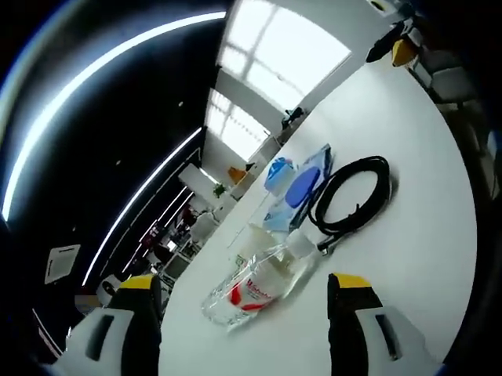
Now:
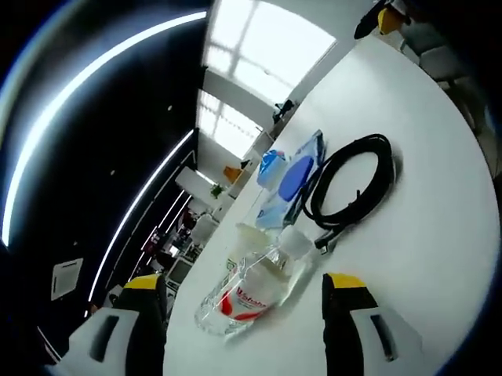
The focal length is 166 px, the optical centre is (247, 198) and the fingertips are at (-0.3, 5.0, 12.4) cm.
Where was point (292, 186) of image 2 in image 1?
[299, 194]
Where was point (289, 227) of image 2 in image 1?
[296, 230]
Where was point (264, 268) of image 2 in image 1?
[271, 265]
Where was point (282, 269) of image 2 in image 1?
[287, 267]
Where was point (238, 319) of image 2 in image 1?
[244, 310]
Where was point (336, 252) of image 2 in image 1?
[335, 255]
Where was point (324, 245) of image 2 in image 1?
[325, 248]
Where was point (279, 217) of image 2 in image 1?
[285, 221]
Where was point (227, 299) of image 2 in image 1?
[236, 289]
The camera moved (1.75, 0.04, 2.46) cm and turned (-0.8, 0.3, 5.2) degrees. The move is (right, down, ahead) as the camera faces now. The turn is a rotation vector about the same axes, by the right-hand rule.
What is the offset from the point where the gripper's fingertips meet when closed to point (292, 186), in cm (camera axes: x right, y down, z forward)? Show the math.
In image 1: (299, 194)
Lens distortion: small
Without the rotation = (299, 194) rotated by (0.8, -0.3, -5.2) degrees = (297, 187)
Disparity in x = 297 - 292 = 5 px, too small to triangulate
Estimated depth: about 30.8 cm
Right of the camera: about 8.7 cm
Down from the camera: about -2.3 cm
From the fingertips = (right, down, depth) - fingertips = (8.7, -2.3, 30.8) - (-0.3, 5.0, 12.4) = (9.0, -7.3, 18.4) cm
If I closed now, would that point be between the fingertips? no
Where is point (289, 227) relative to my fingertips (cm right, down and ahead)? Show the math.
In image 1: (296, 230)
Lens distortion: small
Without the rotation = (296, 230) rotated by (0.8, -0.3, -5.2) degrees = (298, 223)
Disparity in x = 298 - 289 = 9 px, too small to triangulate
Estimated depth: about 15.8 cm
Right of the camera = (x - centre x) * depth / focal length = (289 - 247) * 15.8 / 166 = 4.0 cm
Down from the camera = (y - centre y) * depth / focal length = (227 - 198) * 15.8 / 166 = 2.8 cm
From the fingertips = (right, down, depth) - fingertips = (4.0, 2.8, 15.8) - (-0.3, 5.0, 12.4) = (4.3, -2.2, 3.4) cm
If I closed now, would that point be between the fingertips? no
